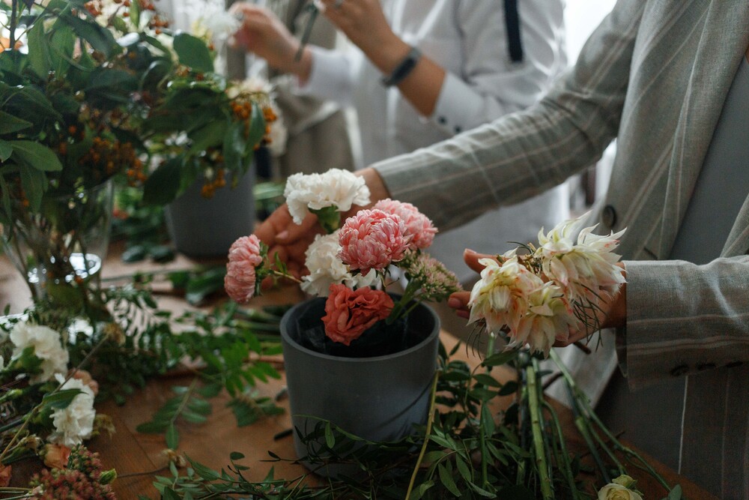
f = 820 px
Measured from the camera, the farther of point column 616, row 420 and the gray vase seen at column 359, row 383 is point column 616, row 420.
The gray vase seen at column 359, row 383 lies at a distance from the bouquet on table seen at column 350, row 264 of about 11.8 cm.
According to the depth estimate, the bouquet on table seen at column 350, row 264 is 66.4 cm from the camera.
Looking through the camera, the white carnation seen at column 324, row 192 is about 74.0 cm away.
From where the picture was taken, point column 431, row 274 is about 70.0 cm away.
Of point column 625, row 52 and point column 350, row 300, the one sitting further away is point column 625, row 52.
